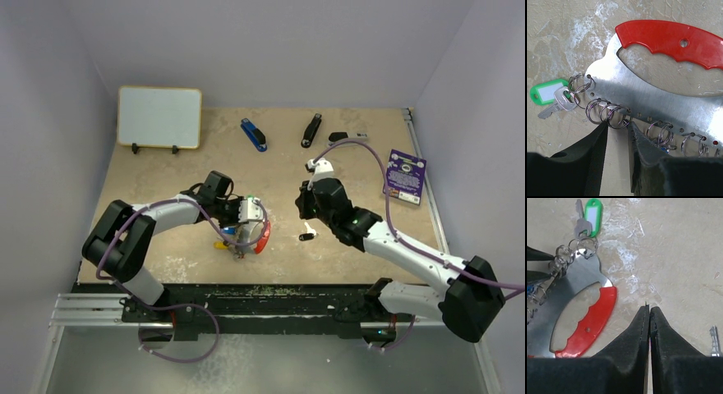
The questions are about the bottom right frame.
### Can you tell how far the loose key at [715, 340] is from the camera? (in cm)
around 26.1 cm

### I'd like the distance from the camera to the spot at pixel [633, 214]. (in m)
around 0.299 m

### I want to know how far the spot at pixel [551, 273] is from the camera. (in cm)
around 32.9 cm

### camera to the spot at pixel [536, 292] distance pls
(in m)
around 0.335 m

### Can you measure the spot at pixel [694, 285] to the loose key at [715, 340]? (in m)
around 0.063 m

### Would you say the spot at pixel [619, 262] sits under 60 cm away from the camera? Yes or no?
yes

